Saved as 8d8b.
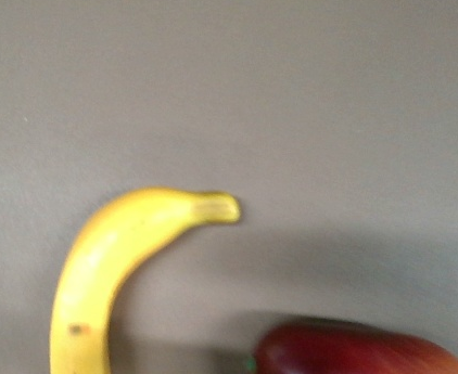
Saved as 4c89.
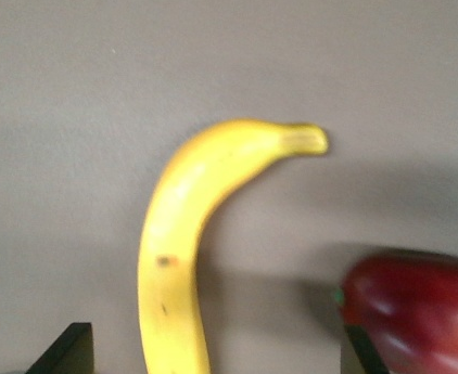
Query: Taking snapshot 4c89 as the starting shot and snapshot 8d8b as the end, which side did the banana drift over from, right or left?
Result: right
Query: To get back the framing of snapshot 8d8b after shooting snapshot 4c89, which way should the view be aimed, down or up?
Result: up
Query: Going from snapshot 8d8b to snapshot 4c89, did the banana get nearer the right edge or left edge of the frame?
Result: right edge
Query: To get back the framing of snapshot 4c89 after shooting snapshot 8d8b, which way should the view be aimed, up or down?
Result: down
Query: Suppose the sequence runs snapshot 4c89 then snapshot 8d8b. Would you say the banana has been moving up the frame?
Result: no
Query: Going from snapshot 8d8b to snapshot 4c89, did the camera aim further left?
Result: yes
